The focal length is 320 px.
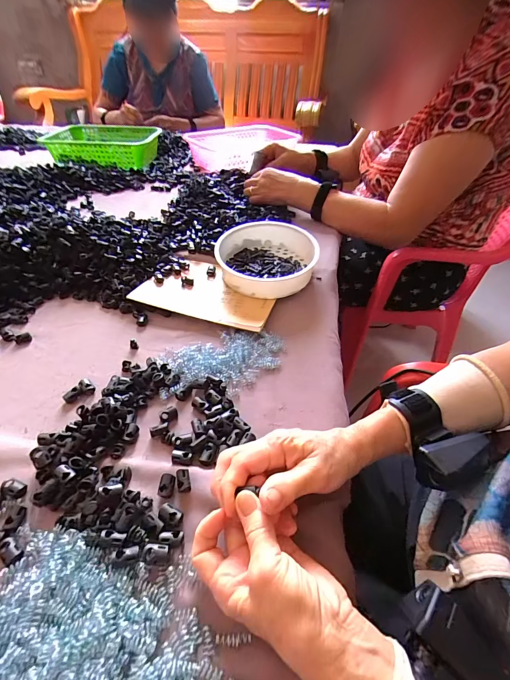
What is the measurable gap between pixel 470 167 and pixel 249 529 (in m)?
0.66

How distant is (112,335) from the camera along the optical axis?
45.6cm

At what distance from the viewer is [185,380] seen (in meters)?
0.39

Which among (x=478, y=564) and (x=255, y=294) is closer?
(x=478, y=564)

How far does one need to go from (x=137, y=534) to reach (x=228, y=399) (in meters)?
0.15

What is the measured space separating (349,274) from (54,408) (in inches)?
24.66

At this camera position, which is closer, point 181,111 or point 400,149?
point 400,149

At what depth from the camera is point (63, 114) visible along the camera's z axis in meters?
2.10

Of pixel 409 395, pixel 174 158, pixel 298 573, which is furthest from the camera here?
pixel 174 158

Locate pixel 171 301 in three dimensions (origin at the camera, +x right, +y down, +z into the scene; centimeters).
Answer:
(-12.4, -5.7, 47.9)

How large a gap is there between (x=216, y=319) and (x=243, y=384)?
4.48 inches

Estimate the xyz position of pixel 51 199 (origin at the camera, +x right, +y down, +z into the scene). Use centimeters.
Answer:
(-45.2, -31.1, 72.0)

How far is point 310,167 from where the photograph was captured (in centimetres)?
84.9

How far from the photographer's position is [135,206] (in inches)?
29.17

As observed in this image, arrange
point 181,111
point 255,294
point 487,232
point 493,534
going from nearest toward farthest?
point 493,534 < point 255,294 < point 487,232 < point 181,111

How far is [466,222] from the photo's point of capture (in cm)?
66.8

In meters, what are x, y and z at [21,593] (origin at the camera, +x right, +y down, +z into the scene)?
(-0.171, 0.186, 0.238)

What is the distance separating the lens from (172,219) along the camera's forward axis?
632 mm

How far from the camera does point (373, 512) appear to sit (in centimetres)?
36.8

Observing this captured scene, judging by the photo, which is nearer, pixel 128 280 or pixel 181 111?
pixel 128 280

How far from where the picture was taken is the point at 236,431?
336 millimetres

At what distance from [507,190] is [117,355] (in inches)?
30.29

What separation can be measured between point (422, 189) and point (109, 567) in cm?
69.9
